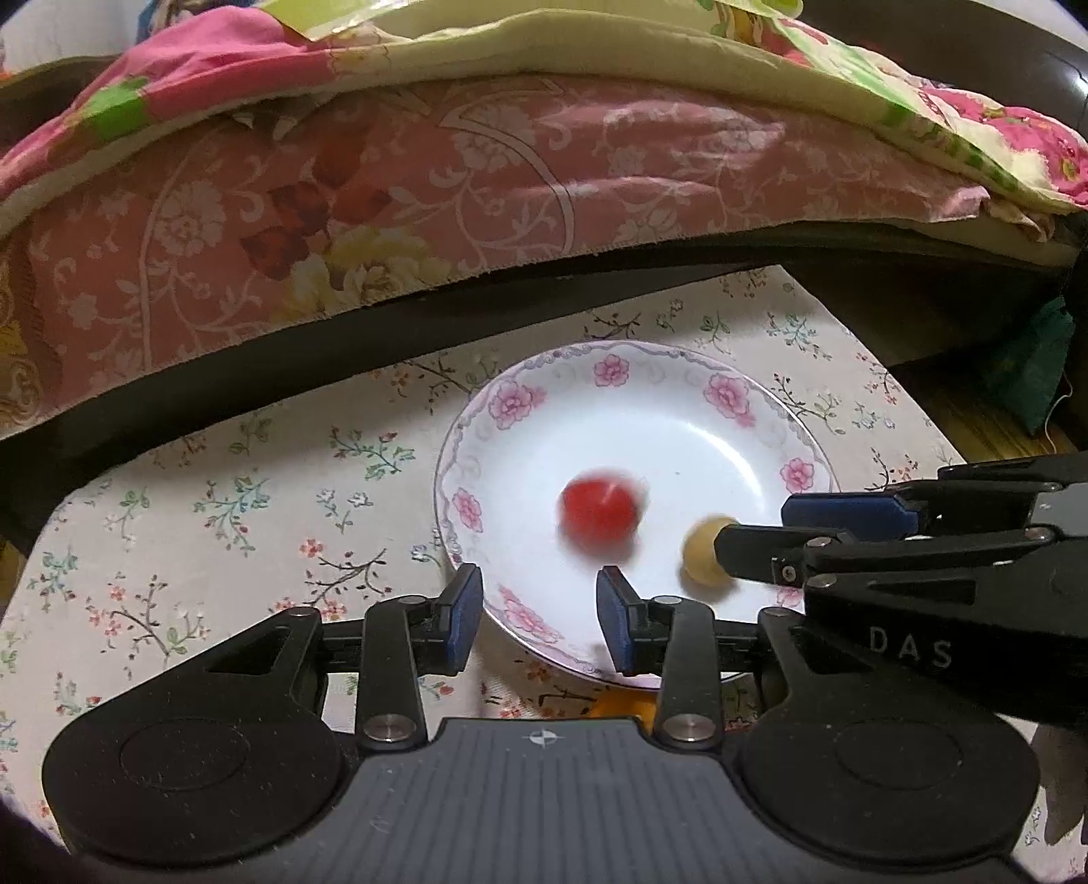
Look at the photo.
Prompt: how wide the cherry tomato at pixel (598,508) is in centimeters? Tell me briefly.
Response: Maybe 3.4 cm.

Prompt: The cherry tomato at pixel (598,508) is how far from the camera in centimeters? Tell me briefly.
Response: That's 20.5 cm.

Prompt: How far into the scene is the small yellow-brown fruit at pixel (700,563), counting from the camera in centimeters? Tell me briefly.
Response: Looks like 19.8 cm.

